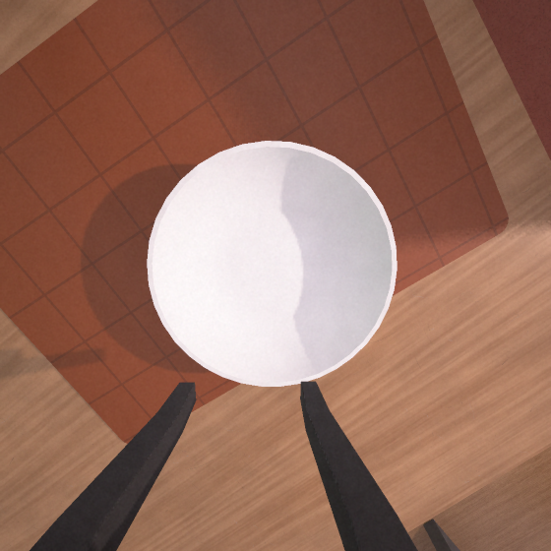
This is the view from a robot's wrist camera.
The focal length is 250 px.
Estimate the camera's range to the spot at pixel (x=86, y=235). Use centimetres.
17 cm
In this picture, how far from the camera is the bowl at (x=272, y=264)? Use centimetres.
18 cm
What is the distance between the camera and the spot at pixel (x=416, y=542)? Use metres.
1.33 m
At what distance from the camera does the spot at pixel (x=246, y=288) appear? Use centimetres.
18 cm
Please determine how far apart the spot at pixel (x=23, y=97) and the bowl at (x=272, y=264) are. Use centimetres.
19 cm
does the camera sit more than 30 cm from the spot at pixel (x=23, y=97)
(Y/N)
N
